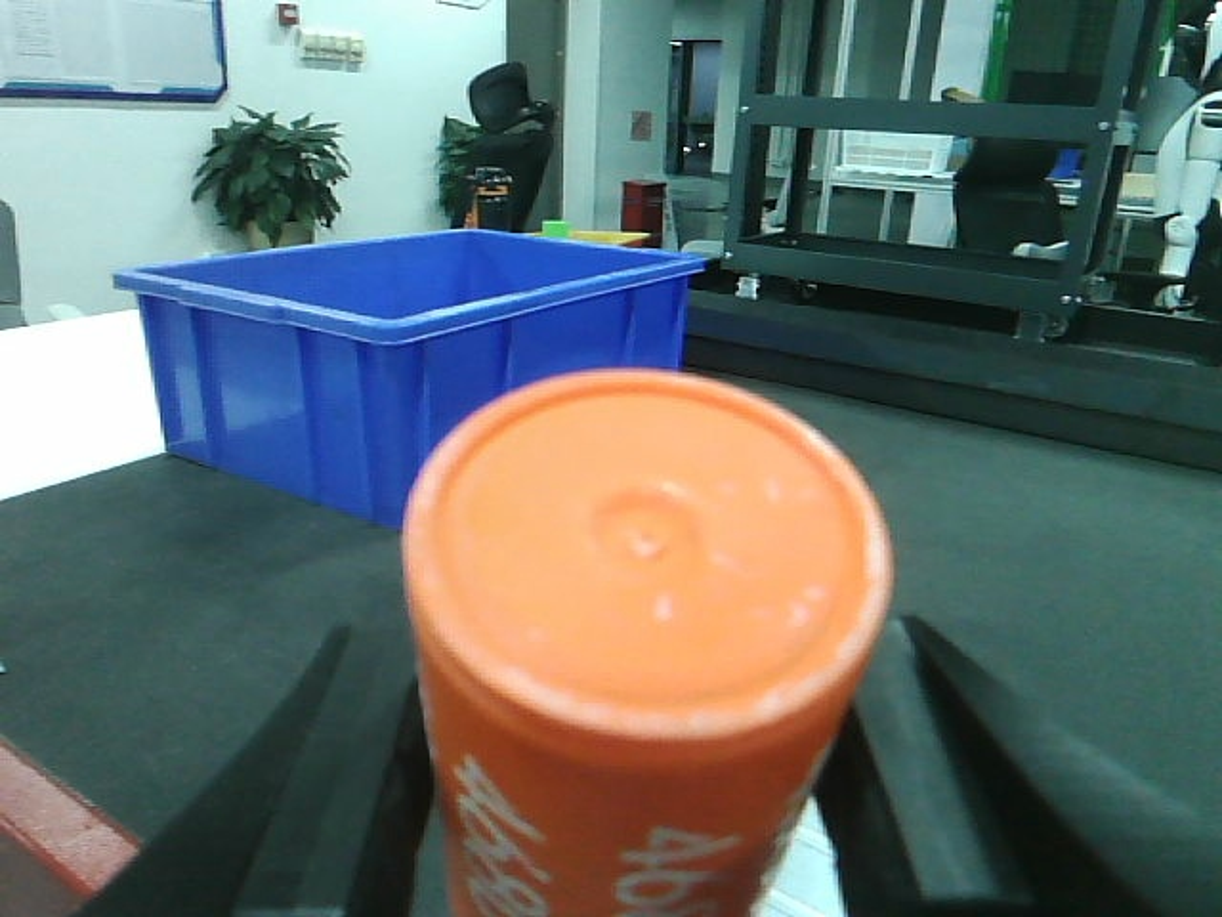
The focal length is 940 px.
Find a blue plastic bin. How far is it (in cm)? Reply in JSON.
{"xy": [316, 367], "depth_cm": 72.5}
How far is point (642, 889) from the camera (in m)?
0.087
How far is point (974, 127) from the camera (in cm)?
155.8
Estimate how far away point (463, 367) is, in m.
0.760
